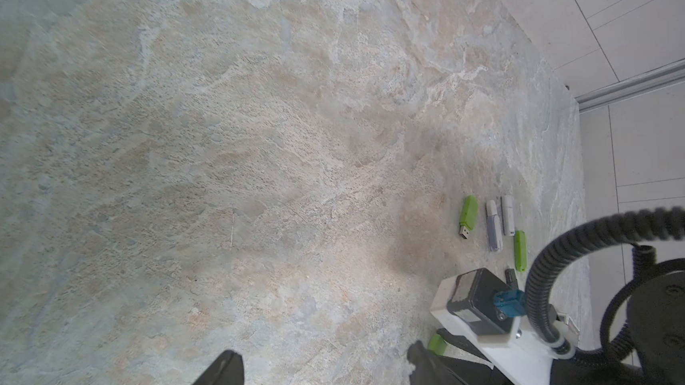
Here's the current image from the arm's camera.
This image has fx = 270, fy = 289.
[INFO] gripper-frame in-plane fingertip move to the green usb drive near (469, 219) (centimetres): right: 17.3, then down: 7.5
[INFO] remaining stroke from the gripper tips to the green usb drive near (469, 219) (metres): 0.223
